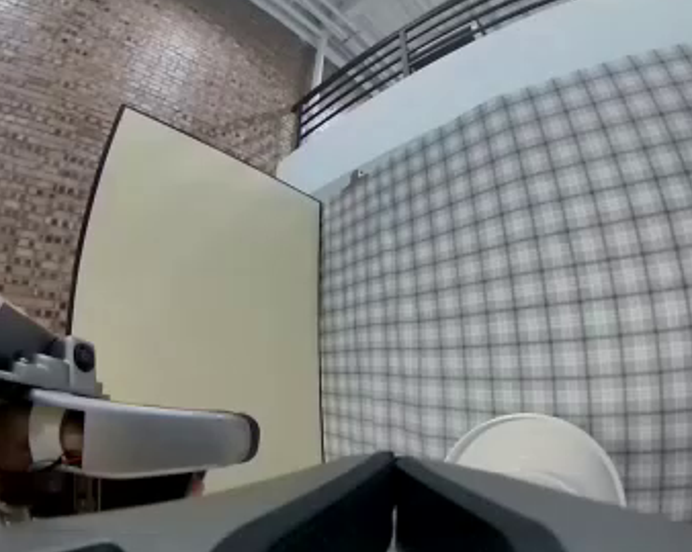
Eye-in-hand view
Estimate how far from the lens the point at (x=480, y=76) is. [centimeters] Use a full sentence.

Relative to the camera, the point at (x=480, y=76) sits at a depth of 75.1cm.

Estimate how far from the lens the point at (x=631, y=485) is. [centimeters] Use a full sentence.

Relative to the camera, the point at (x=631, y=485) sits at a depth of 35.6cm.

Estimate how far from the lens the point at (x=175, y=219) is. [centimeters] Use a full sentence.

Relative to the camera, the point at (x=175, y=219) sits at a depth of 82.6cm.

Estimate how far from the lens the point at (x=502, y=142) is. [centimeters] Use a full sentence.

Relative to the camera, the point at (x=502, y=142) sits at a depth of 67.1cm.

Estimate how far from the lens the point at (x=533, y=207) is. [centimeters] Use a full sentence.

Relative to the camera, the point at (x=533, y=207) sits at a depth of 59.9cm.

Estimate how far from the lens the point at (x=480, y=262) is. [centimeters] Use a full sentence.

Relative to the camera, the point at (x=480, y=262) sits at a depth of 66.1cm.

